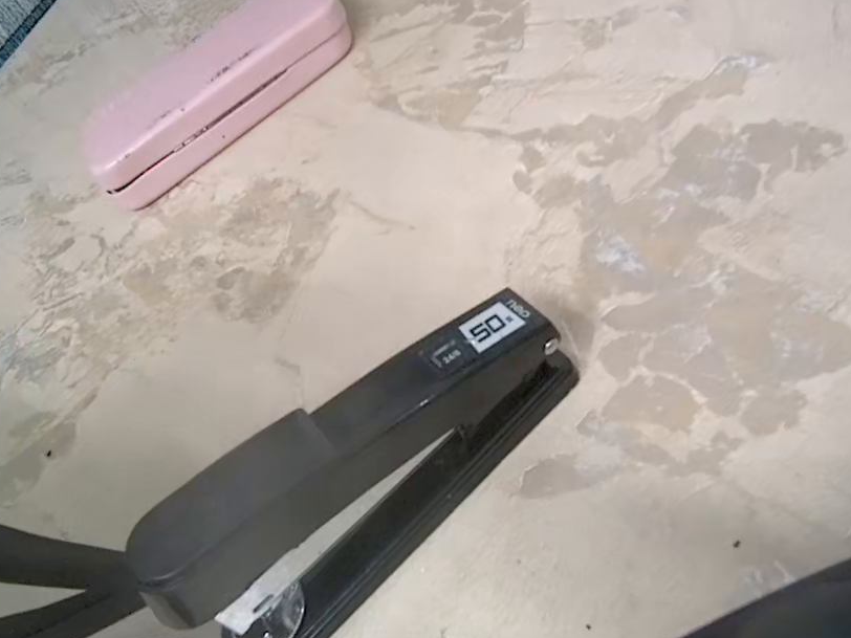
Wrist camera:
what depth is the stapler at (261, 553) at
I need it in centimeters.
~20.4 cm.
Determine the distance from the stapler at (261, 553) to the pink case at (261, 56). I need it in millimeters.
~287 mm.
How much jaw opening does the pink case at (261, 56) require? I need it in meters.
~0.060 m.
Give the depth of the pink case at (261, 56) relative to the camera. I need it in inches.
~15.1 in.
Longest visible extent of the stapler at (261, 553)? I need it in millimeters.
~140 mm.
